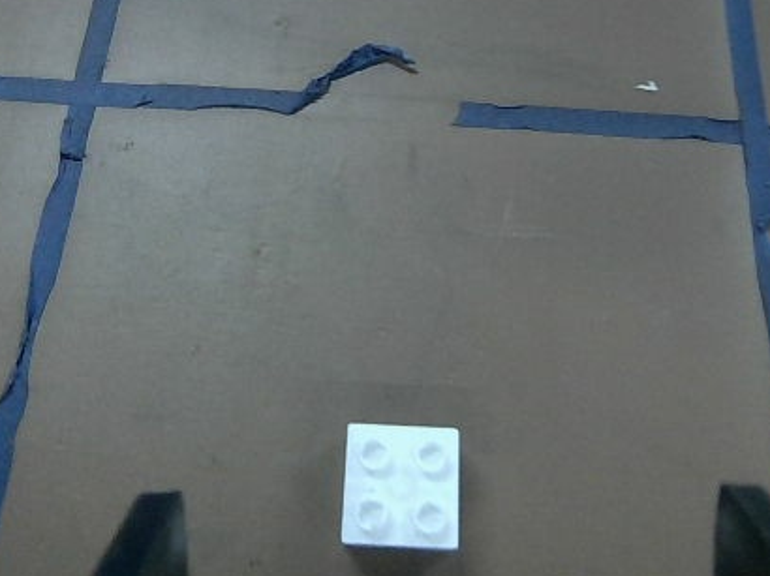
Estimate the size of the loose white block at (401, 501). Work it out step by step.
True span ≈ 3.2 cm
Endpoints: (399, 548), (405, 427)
Apparent span = √((405 − 399)² + (548 − 427)²) = 121 px
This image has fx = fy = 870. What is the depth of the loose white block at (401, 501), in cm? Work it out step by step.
Distance from the camera = focal length × true span / apparent span = 870 × 3.2 / 121 = 23.0 cm
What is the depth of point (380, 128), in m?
0.31
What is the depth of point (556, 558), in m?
0.25
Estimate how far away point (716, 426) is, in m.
0.26
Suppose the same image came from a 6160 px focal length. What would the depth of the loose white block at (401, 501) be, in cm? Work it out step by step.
Distance from the camera = focal length × true span / apparent span = 6160 × 3.2 / 121 = 162.9 cm
